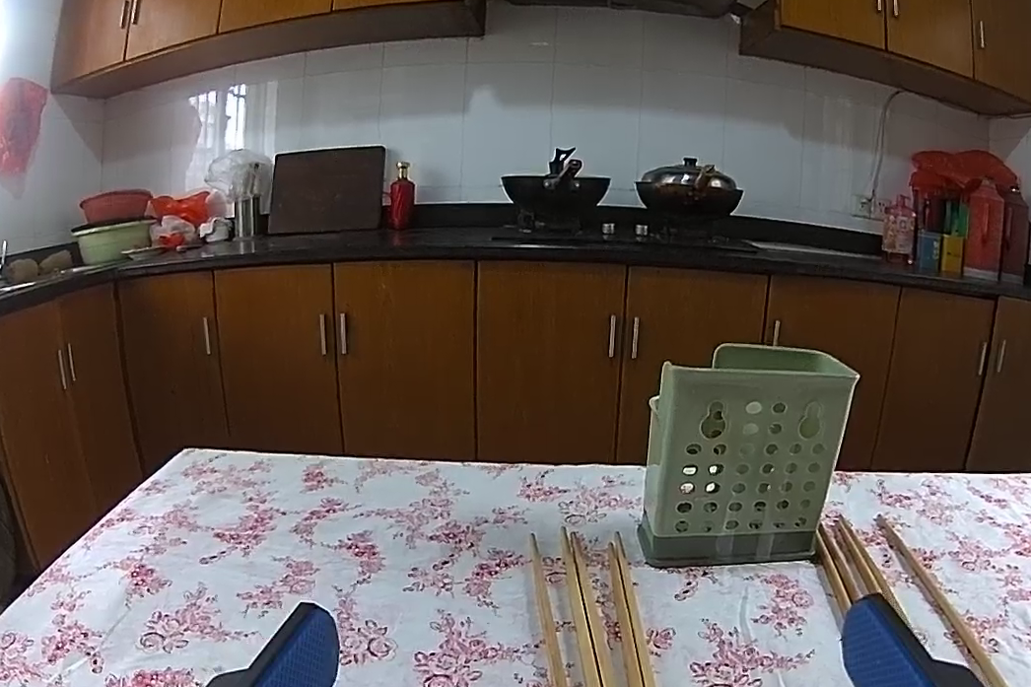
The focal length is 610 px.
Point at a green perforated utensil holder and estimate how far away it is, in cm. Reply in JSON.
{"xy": [743, 437], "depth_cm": 37.1}
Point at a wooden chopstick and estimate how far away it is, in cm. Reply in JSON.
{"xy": [541, 588], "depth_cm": 36.5}
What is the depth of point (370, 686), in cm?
27.4
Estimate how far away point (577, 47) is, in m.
1.718
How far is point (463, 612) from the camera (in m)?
0.341
